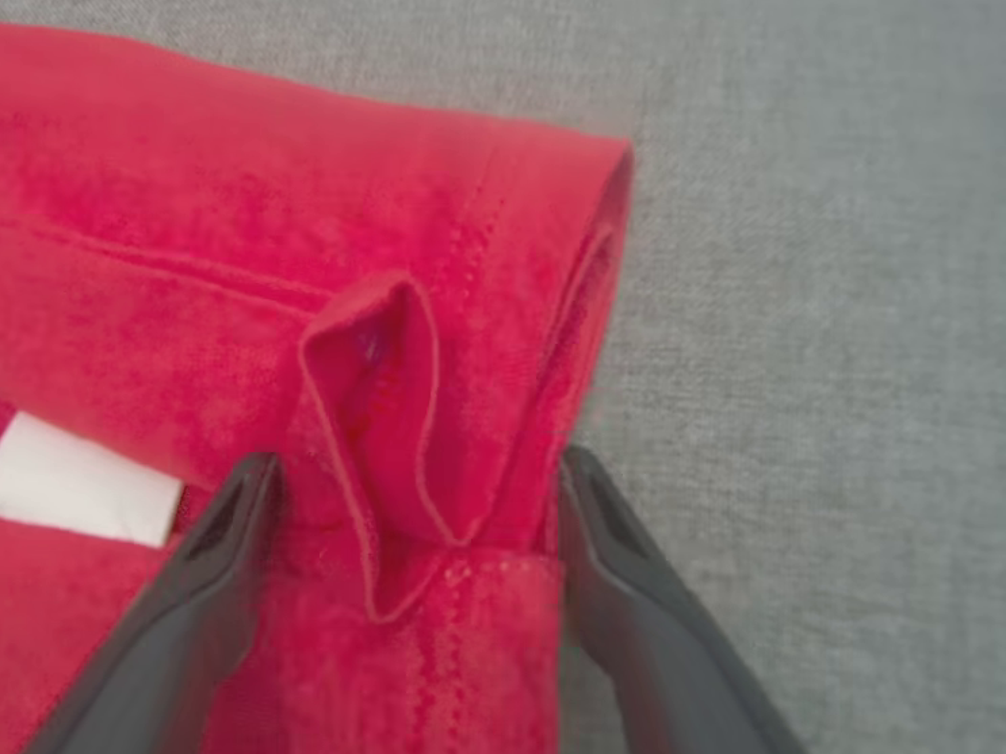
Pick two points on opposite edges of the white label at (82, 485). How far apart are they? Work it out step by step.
True size: about 1.3 cm
Edges: (64, 530), (100, 445)
Size in pixels = sqrt((100 - 64)^2 + (530 - 445)^2) = 92 px
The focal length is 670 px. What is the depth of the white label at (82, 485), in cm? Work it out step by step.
Distance from the camera = focal length * true size / size in pixels = 670 * 1.3 / 92 = 9.5 cm
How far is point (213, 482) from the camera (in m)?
0.10
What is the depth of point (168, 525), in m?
0.10
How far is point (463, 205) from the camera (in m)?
0.10
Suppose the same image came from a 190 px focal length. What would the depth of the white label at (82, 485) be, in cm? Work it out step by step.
Distance from the camera = focal length * true size / size in pixels = 190 * 1.3 / 92 = 2.7 cm
